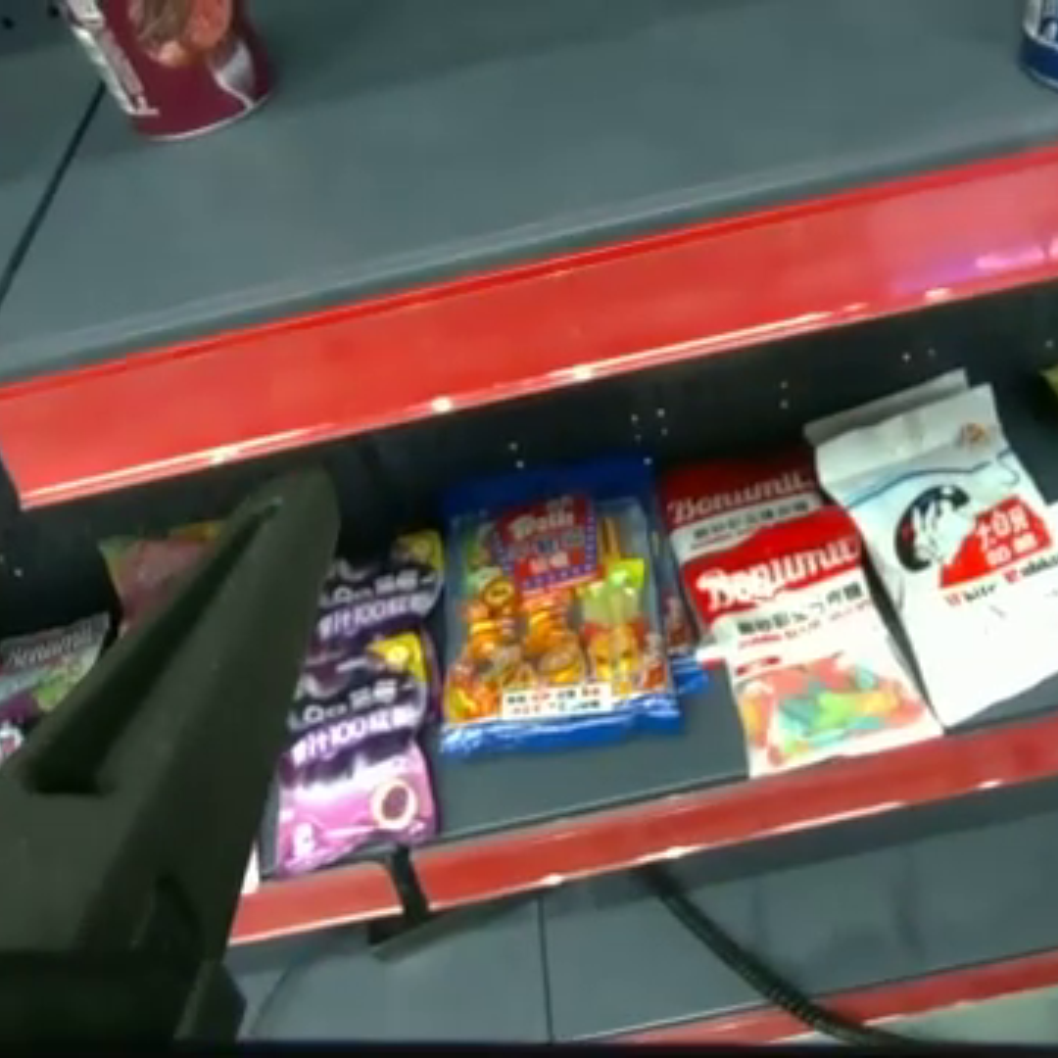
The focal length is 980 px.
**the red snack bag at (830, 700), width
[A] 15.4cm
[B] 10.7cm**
[B] 10.7cm

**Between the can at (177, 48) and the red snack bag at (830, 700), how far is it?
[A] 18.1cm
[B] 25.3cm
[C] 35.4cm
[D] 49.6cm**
[D] 49.6cm

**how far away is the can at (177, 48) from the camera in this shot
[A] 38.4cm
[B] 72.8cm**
[A] 38.4cm

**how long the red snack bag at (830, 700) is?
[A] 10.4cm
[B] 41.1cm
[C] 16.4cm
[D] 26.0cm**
[C] 16.4cm

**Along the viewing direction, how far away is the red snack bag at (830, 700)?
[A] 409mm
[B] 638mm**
[B] 638mm

